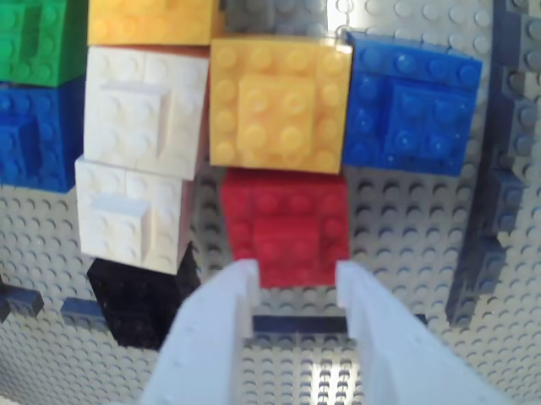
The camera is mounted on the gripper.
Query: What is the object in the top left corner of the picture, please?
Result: A green toy brick block
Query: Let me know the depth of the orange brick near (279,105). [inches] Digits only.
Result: 4.0
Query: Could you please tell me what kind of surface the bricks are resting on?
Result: A grey studded baseplate
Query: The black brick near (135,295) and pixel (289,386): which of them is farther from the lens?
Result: pixel (289,386)
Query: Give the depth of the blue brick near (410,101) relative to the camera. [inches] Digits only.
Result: 3.7
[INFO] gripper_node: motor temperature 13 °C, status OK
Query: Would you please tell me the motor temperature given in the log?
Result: 13 °C
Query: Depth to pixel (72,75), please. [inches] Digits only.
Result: 4.5
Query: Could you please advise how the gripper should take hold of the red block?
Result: Grip opposite sides gently, then lift straight up
